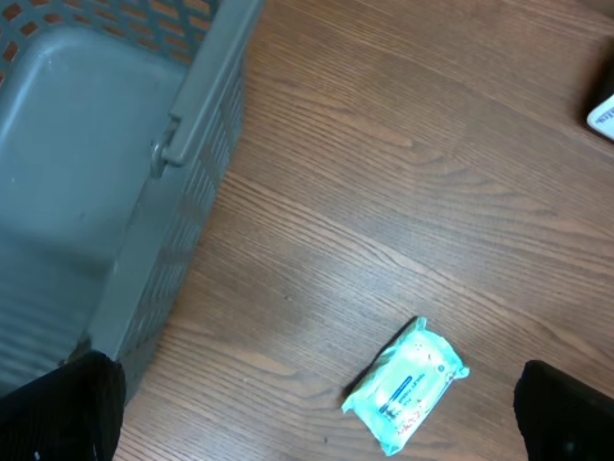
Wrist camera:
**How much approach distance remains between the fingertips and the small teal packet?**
Roughly 23.3 centimeters ahead of the tips.

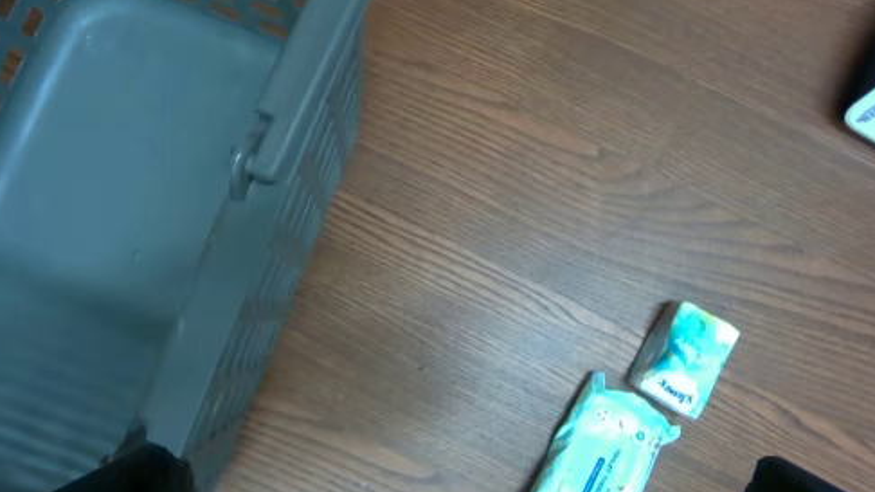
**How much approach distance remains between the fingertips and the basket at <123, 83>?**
Roughly 37.0 centimeters ahead of the tips.

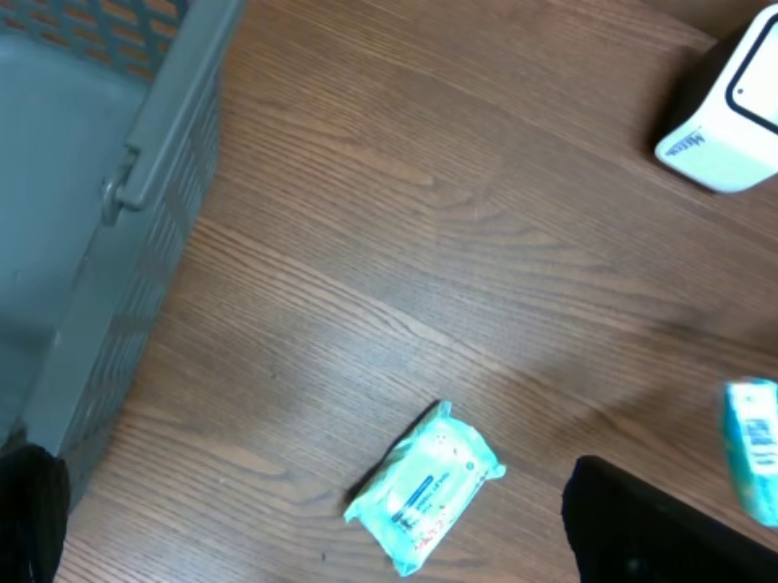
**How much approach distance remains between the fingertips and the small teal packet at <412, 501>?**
Roughly 23.2 centimeters ahead of the tips.

